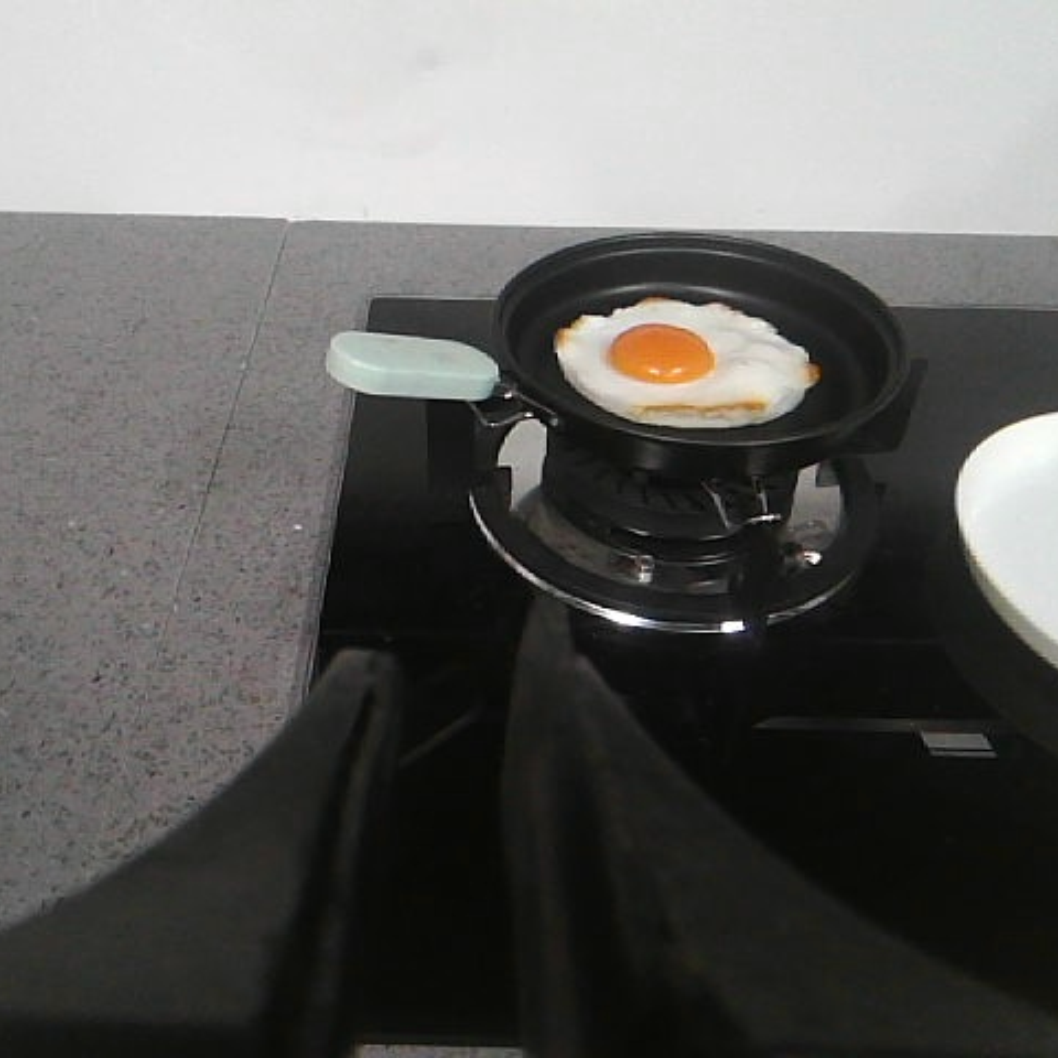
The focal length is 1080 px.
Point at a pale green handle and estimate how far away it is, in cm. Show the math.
Pixel: (389, 364)
Opposite edges: (327, 359), (496, 375)
Apparent size = √((496 - 327)² + (375 - 359)²) = 170 px
Physical size ≈ 6.1 cm
Depth = focal length · physical size / apparent size = 1080 · 6.1 / 170 = 38.8 cm
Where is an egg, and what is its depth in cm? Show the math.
Pixel: (662, 362)
Opposite edges: (560, 362), (810, 362)
Apparent size = 810 - 560 = 250 px
Physical size ≈ 10.2 cm
Depth = focal length · physical size / apparent size = 1080 · 10.2 / 250 = 44.1 cm
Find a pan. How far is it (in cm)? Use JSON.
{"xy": [814, 303], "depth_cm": 46.7}
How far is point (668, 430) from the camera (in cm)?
38.8
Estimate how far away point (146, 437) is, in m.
0.519
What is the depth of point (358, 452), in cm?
51.0
